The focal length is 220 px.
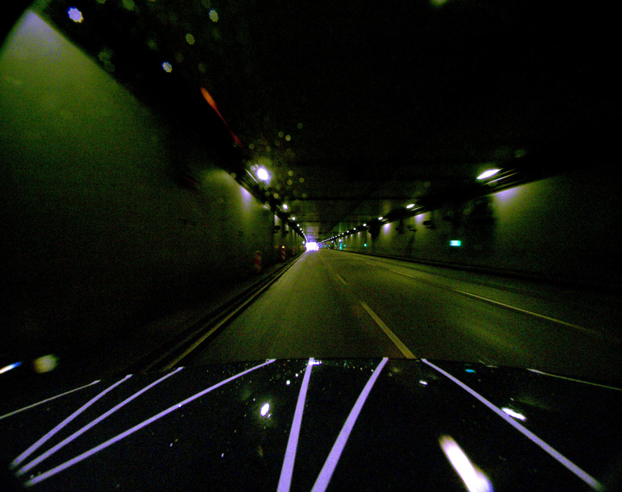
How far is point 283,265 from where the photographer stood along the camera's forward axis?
17514mm

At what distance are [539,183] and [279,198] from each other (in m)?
13.5

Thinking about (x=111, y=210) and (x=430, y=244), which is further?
(x=430, y=244)

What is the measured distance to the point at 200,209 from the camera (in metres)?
6.19

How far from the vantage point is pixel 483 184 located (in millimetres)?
11725

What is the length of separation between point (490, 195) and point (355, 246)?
121 feet

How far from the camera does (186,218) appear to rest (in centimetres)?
554

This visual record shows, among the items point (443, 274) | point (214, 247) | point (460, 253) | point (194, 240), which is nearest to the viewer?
point (194, 240)

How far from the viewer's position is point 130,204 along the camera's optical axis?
3.86m

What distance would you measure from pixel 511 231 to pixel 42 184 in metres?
14.7

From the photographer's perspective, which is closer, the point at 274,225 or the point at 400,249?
the point at 274,225

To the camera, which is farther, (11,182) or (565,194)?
(565,194)

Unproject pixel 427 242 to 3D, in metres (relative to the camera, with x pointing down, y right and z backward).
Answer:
(-0.45, 9.43, -17.85)

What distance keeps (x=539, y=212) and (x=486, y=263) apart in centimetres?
357

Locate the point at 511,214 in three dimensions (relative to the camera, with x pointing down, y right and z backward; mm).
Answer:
(-1581, 9355, -10269)

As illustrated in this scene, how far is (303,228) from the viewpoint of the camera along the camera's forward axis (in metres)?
45.9

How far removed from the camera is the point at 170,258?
16.1 ft

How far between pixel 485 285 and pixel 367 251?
30.1 m

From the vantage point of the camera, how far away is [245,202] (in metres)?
10.3

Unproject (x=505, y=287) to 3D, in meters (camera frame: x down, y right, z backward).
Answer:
(1.36, 6.80, -7.70)

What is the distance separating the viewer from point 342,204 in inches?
733

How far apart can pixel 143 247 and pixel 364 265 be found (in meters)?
14.2

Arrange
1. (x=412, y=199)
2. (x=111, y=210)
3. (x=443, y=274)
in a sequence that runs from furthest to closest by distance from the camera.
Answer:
1. (x=412, y=199)
2. (x=443, y=274)
3. (x=111, y=210)
